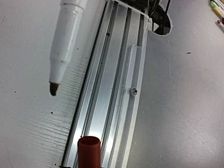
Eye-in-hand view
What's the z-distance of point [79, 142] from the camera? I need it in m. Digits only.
0.082
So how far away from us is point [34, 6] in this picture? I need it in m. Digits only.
0.265
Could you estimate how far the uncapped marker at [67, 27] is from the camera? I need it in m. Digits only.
0.063
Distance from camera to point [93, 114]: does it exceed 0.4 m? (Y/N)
N
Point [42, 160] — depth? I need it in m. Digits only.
0.214
